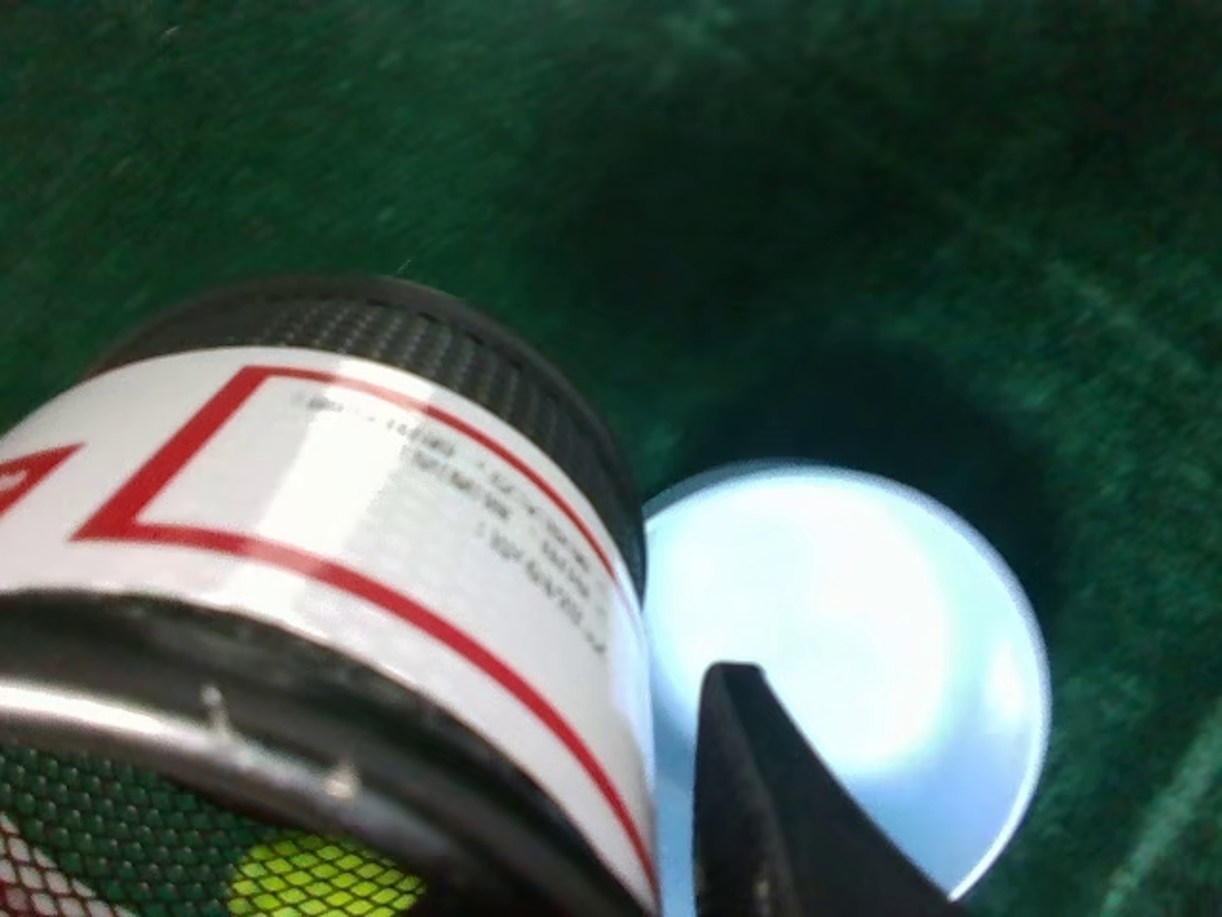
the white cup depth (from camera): 307 millimetres.
